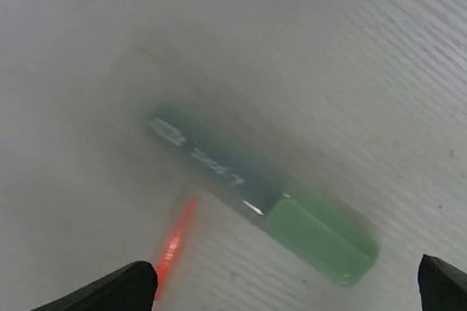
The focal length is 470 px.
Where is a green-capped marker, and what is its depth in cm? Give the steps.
Position in the image: (306, 221)
Endpoints: (155, 110), (370, 267)
Apparent span = √((370 - 155)² + (267 - 110)²) = 266 px
Physical span ≈ 10.4 cm
Depth = focal length · physical span / apparent span = 470 · 10.4 / 266 = 18.4 cm
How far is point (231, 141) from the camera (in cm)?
18.1
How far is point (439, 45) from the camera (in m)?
0.171
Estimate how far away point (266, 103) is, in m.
0.177
